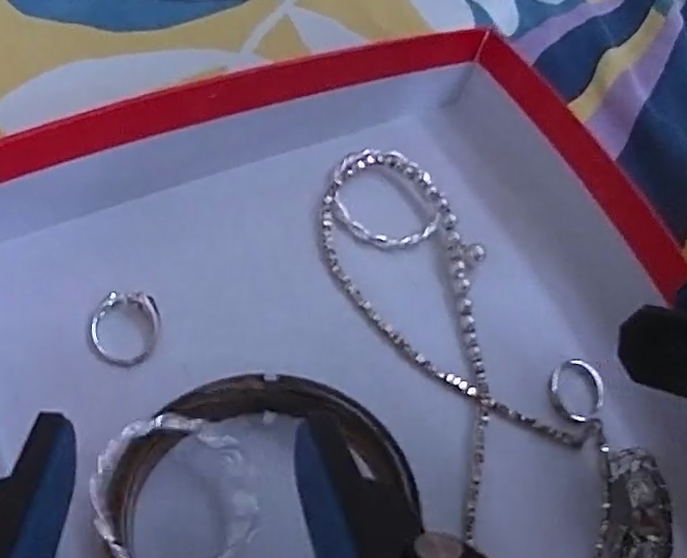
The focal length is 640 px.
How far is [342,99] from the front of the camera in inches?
8.04

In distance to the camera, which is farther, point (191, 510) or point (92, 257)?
point (92, 257)

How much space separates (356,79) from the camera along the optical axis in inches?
7.92

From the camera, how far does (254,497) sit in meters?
0.150

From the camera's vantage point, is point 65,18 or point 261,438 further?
point 65,18

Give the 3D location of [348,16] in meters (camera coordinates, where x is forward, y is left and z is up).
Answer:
(0.255, -0.006, 0.111)

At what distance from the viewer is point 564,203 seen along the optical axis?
0.217 meters

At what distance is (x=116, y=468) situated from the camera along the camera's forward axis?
14.0cm

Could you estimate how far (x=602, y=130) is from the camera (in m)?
0.266

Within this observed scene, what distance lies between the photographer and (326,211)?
0.657 ft

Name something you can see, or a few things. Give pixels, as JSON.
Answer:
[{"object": "small silver ring", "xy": [124, 330]}, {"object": "dark bangle", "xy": [387, 446]}, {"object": "twisted silver bracelet", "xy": [387, 204]}]

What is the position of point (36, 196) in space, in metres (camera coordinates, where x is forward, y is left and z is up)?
(0.157, 0.082, 0.023)

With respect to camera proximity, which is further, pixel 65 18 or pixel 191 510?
pixel 65 18

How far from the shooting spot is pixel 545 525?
0.560ft

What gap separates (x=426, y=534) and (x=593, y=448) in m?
0.124

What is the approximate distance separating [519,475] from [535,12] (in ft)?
0.768

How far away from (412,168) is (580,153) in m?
0.061

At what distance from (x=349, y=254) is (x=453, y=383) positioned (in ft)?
0.165
